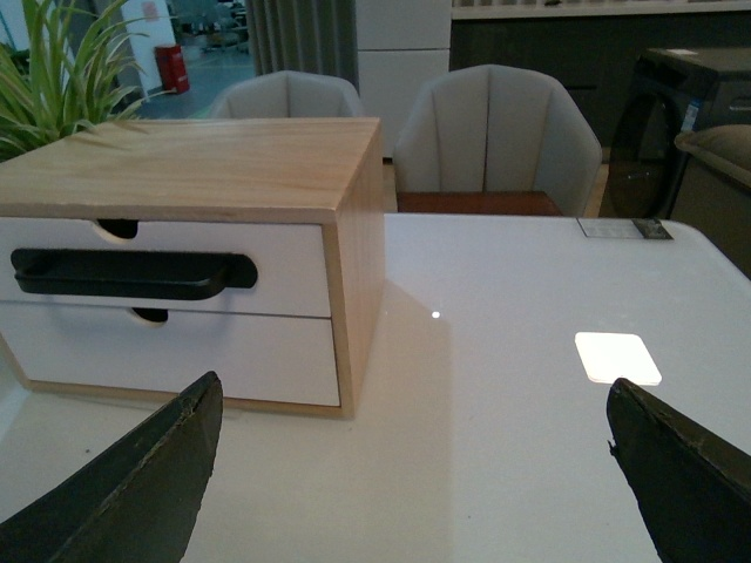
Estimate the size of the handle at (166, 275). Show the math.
Physical size ≈ 18.6 cm
Edges: (15, 271), (255, 278)
Size in pixels = √((255 - 15)² + (278 - 271)²) = 240 px
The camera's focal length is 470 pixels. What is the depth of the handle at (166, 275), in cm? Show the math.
Depth = focal length · physical size / size in pixels = 470 · 18.6 / 240 = 36.4 cm
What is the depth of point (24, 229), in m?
0.36
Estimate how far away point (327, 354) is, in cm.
38.9
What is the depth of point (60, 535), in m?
0.06
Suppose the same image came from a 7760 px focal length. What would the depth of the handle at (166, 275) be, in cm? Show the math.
Depth = focal length · physical size / size in pixels = 7760 · 18.6 / 240 = 601.4 cm
